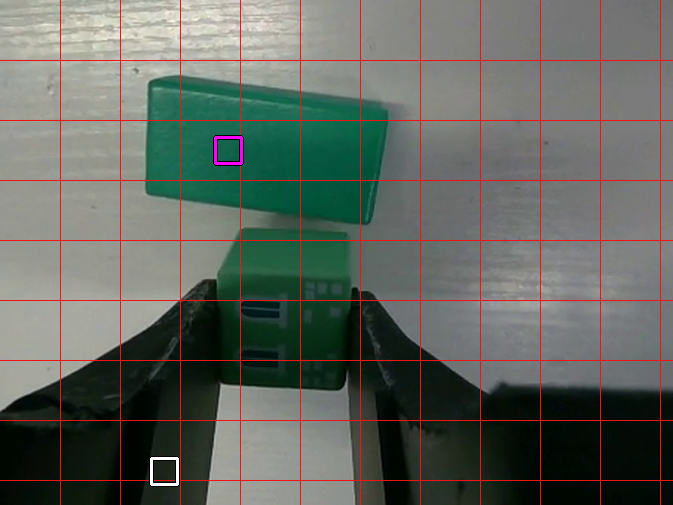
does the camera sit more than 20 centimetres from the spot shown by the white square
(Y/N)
N.

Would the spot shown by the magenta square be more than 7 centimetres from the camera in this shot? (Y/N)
Y.

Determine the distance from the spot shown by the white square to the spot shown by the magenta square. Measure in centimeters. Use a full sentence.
The straight-line distance between the spot shown by the white square and the spot shown by the magenta square is 8.1 centimetres.

